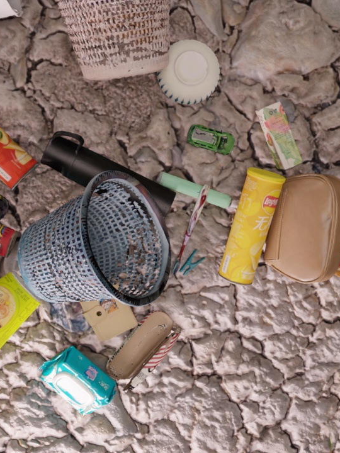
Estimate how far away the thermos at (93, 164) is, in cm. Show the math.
Opposite edges: (48, 142), (168, 212)
Actual size parallel to the image plane: about 25.0 cm
Size in pixels = sqrt((168 - 48)^2 + (212 - 142)^2) = 139 px
Focal length: about 580 px
Depth = focal length * actual size / size in pixels = 580 * 25.0 / 139 = 104.3 cm
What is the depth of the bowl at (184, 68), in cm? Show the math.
Opposite edges: (188, 39), (188, 105)
Actual size parallel to the image plane: about 11.9 cm
Size in pixels = 105 - 39 = 66 px
Depth = focal length * actual size / size in pixels = 580 * 11.9 / 66 = 104.6 cm
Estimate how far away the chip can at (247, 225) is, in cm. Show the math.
Opposite edges: (267, 170), (232, 282)
Actual size parallel to the image plane: about 21.7 cm
Size in pixels = sqrt((267 - 232)^2 + (282 - 170)^2) = 117 px
Depth = focal length * actual size / size in pixels = 580 * 21.7 / 117 = 107.6 cm
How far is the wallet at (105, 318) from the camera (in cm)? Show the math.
Opposite edges: (85, 319), (137, 320)
Actual size parallel to the image plane: about 9.9 cm
Size in pixels = sqrt((137 - 85)^2 + (320 - 319)^2) = 52 px
Depth = focal length * actual size / size in pixels = 580 * 9.9 / 52 = 110.4 cm
